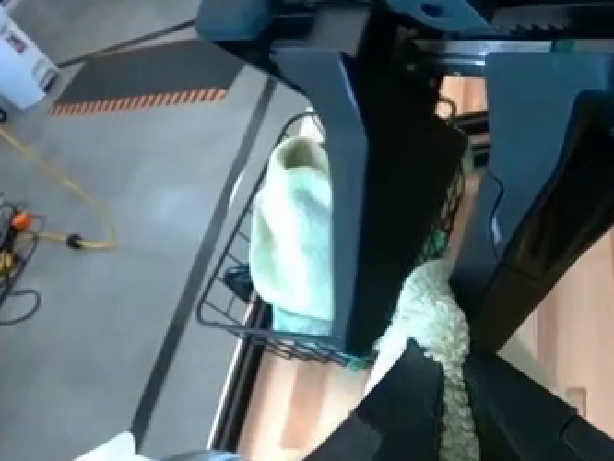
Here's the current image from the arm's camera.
Operator: Which is the more distant of the point at x=504, y=253 and the point at x=65, y=67?
Robot: The point at x=65, y=67, it's more distant.
Operator: If you measured straight from the point at x=102, y=133 to the point at x=236, y=148 with a ruler, what would you get, in feet?
Robot: About 3.4 ft.
Operator: What is the distance between the camera and the point at x=236, y=148, in feet?
Robot: Maybe 8.5 ft.
Operator: What's the camera depth reading for the point at x=82, y=130, in feet?
Robot: Around 11.1 ft.
